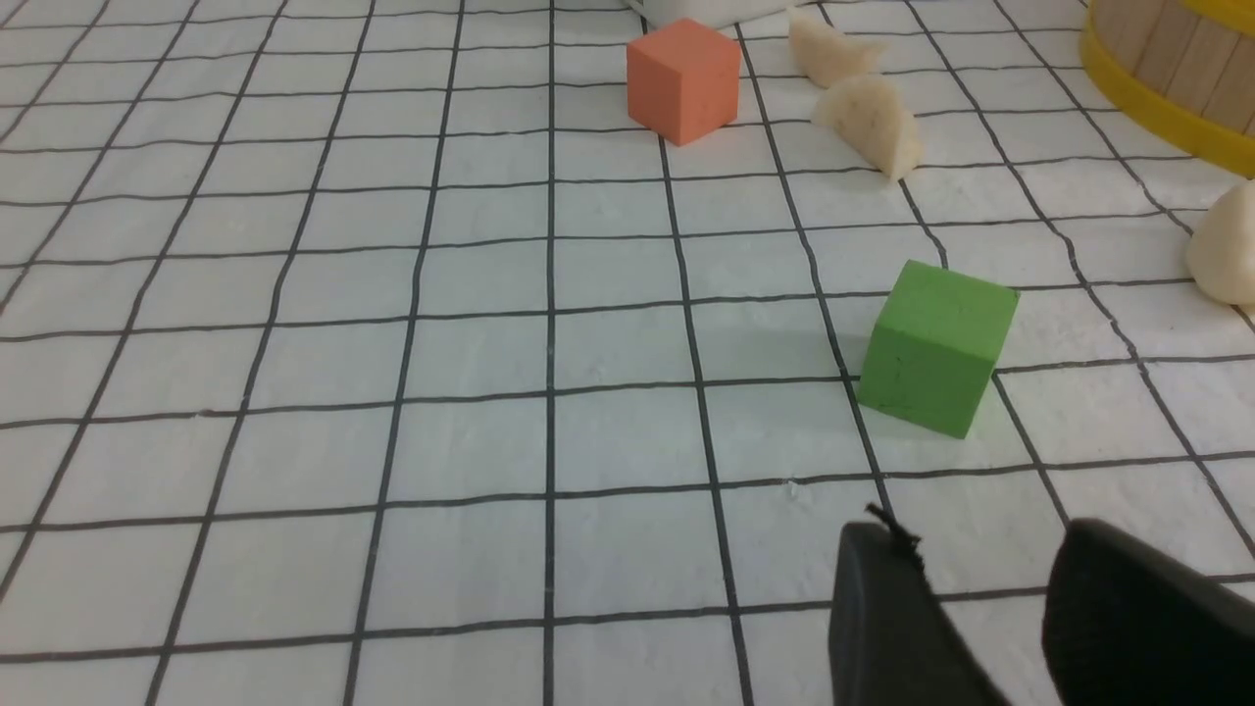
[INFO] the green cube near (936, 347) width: 3.5 cm
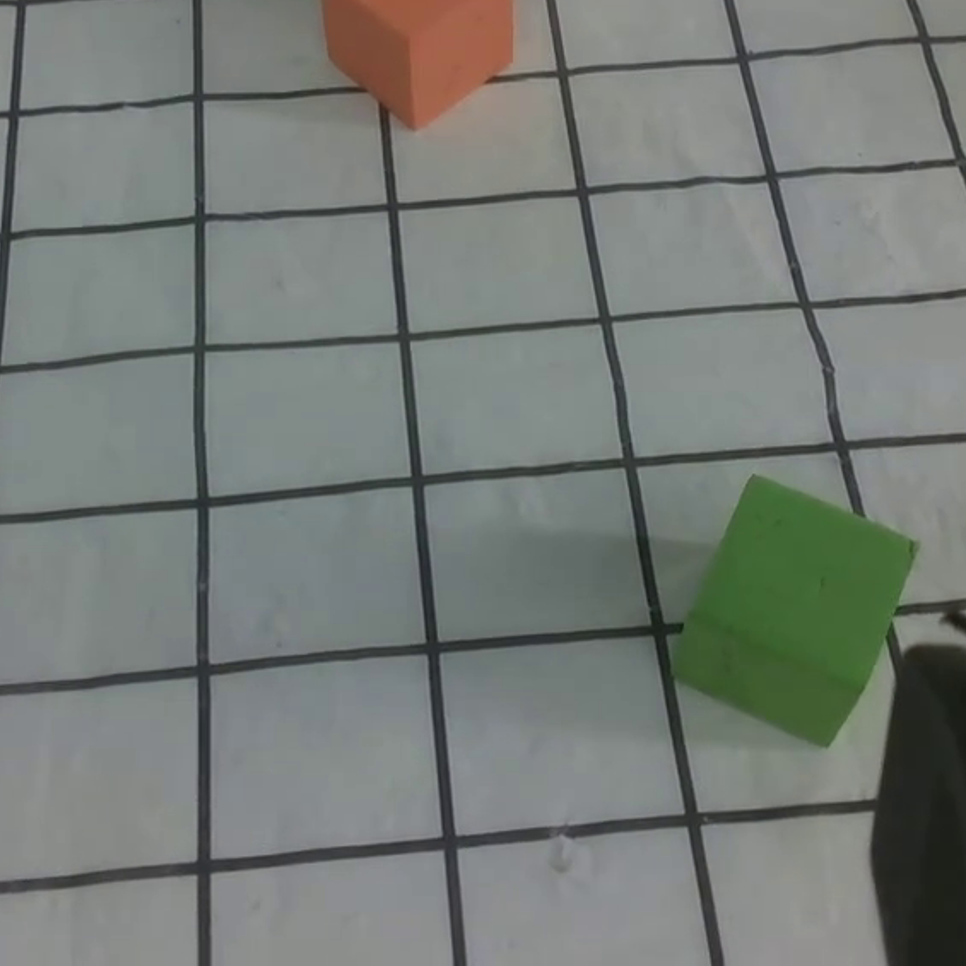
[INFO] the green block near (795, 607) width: 3.5 cm
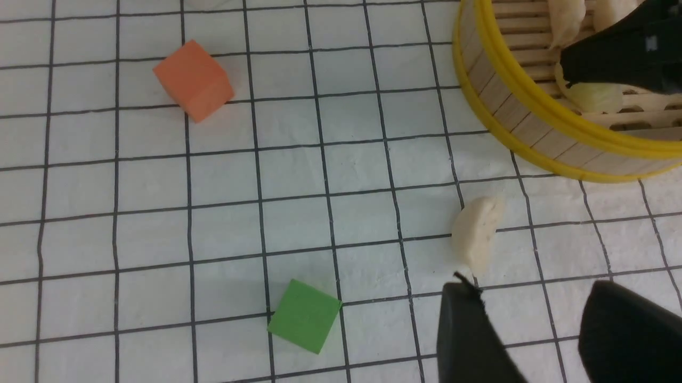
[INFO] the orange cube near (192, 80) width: 4.0 cm
